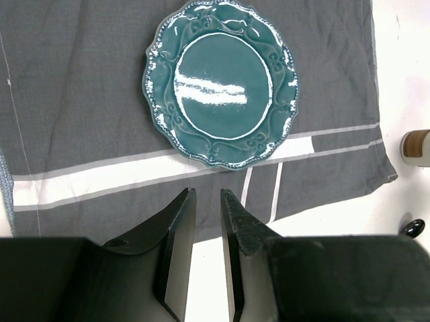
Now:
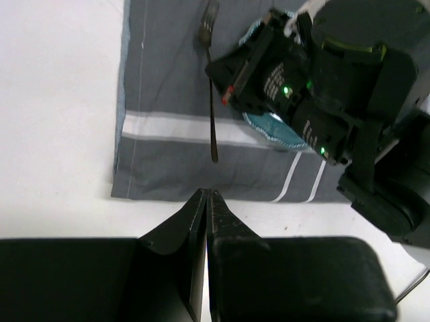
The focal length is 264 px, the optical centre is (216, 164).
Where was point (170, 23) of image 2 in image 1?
[44, 43]
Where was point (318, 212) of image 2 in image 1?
[283, 225]
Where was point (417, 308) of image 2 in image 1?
hidden
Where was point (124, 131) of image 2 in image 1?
[17, 204]
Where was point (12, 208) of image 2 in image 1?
out of view
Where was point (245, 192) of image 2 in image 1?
[196, 232]
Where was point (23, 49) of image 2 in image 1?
out of view
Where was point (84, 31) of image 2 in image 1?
out of view
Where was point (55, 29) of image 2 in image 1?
out of view
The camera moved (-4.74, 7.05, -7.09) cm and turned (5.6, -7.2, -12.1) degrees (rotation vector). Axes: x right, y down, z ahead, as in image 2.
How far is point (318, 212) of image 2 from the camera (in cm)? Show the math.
Match in image 1: (283, 225)
Lens distortion: small
Without the rotation = (283, 225) rotated by (-5.6, 7.2, 12.1) degrees = (304, 273)
Shift in y = 273 - 212 = 61 px
Pixels from centre = 273 - 164 = 109 px
Depth = (focal length · move down - pixels from centre · move ahead) / shift = (264 · 7.05 - 109 · (-7.09)) / 61 = (1861.2 - (-772.81)) / 61 = 2634.01 / 61 = 43.2 cm
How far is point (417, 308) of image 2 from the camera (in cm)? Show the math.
Match in image 1: hidden, so can't triangulate
Depth by eye ≈ 48.5 cm
